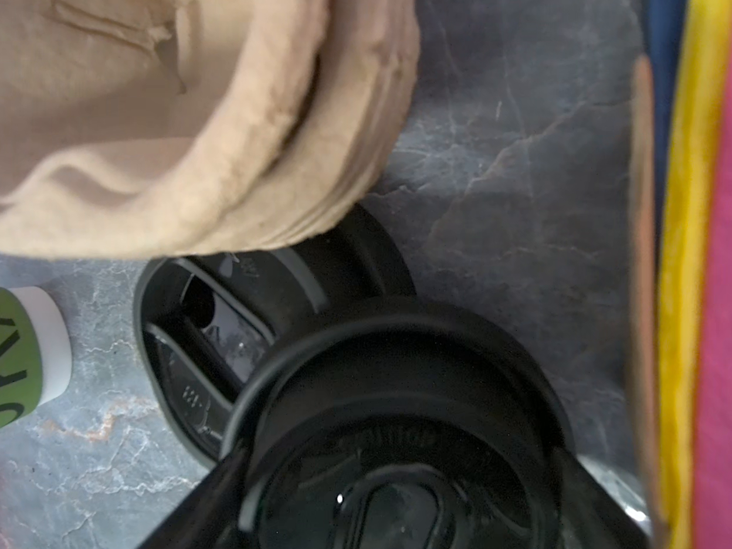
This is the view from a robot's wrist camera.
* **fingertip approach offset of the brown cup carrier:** 2 in
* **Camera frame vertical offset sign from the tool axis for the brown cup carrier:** Up
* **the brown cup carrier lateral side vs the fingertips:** Left
